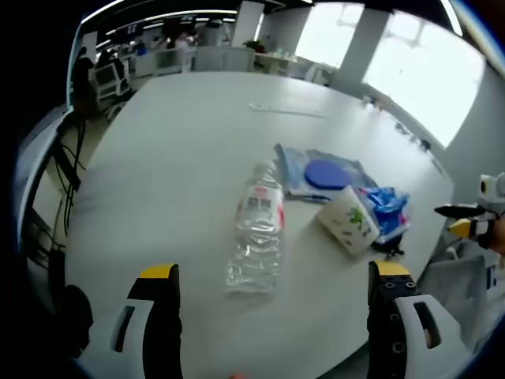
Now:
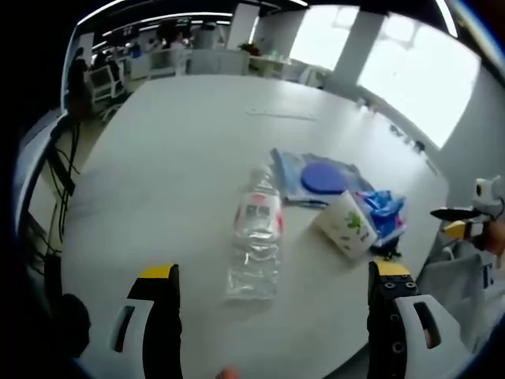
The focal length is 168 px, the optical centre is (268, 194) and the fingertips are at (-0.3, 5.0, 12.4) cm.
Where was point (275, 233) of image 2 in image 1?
[277, 226]
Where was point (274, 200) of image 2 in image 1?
[276, 193]
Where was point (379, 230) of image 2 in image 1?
[382, 226]
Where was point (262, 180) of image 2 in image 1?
[265, 174]
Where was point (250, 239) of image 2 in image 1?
[251, 231]
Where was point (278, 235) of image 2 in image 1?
[280, 228]
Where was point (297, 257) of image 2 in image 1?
[298, 250]
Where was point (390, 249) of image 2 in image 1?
[393, 246]
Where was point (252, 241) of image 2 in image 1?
[253, 233]
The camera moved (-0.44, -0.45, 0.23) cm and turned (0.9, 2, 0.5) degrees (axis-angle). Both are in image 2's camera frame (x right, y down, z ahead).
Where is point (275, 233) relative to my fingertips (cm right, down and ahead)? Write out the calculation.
Match in image 1: (277, 226)
Lens distortion: small
Corrected for the turn = (277, 226) rotated by (-0.9, -2, -0.5) degrees = (271, 229)
Disparity in x = 271 - 275 = -4 px, too small to triangulate
Depth by eye ≈ 16.7 cm
Right of the camera = (x - centre x) · depth / focal length = (275 - 268) · 16.7 / 168 = 0.7 cm
Down from the camera = (y - centre y) · depth / focal length = (233 - 194) · 16.7 / 168 = 3.9 cm
Offset = (right, down, depth) - fingertips = (0.7, 3.9, 16.7) - (-0.3, 5.0, 12.4) = (1.0, -1.1, 4.3) cm
Would closing now pinch that exact spot? no
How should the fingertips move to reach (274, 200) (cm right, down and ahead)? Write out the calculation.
Match in image 1: (276, 193)
Lens distortion: small
Corrected for the turn = (276, 193) rotated by (-0.9, -2, -0.5) degrees = (270, 196)
Disparity in x = 270 - 274 = -4 px, too small to triangulate
Depth by eye ≈ 19.1 cm
Right of the camera = (x - centre x) · depth / focal length = (274 - 268) · 19.1 / 168 = 0.7 cm
Down from the camera = (y - centre y) · depth / focal length = (200 - 194) · 19.1 / 168 = 0.7 cm
Offset = (right, down, depth) - fingertips = (0.7, 0.7, 19.1) - (-0.3, 5.0, 12.4) = (1.0, -4.3, 6.7) cm
Would closing now pinch that exact spot? no
